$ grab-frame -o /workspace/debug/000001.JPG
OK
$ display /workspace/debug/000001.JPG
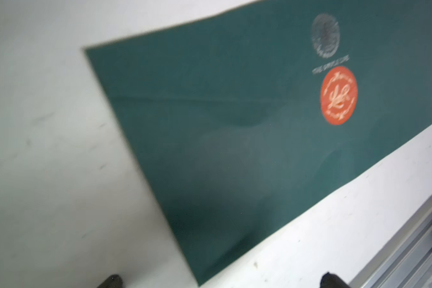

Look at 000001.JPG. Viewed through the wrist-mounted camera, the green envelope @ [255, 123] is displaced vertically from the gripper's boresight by 2.2 inches up.
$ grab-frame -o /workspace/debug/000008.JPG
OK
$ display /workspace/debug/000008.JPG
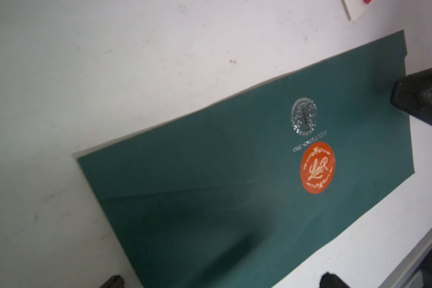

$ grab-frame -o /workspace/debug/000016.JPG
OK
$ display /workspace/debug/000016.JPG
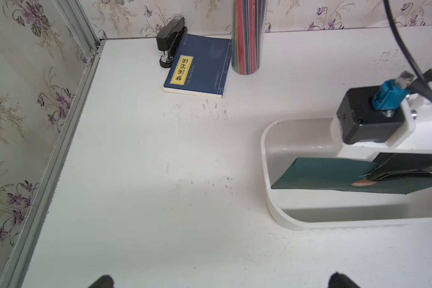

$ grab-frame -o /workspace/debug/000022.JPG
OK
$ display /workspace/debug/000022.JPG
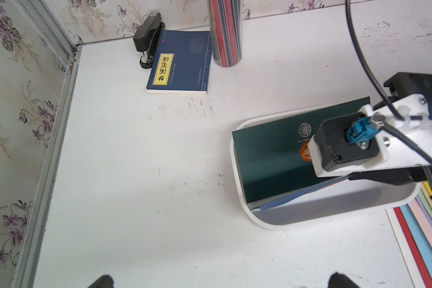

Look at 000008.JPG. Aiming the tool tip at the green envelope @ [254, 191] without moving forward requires 0.6 inches to the right and 0.9 inches up.
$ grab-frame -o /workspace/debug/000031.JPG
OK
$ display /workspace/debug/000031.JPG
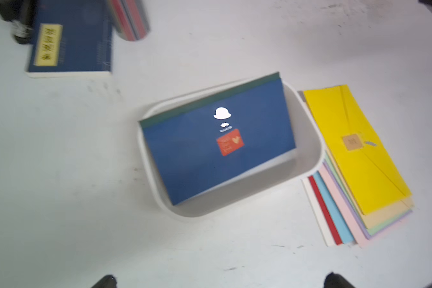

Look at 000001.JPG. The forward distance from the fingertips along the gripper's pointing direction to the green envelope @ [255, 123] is 1.7 inches.
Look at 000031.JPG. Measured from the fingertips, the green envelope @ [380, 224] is 13.9 inches away.
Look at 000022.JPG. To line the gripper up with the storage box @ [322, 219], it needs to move 5.3 inches to the right.
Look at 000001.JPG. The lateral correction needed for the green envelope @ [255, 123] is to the right.
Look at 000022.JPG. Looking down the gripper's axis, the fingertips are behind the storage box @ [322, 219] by 6.9 inches.
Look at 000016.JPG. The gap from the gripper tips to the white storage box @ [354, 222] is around 10.7 inches.
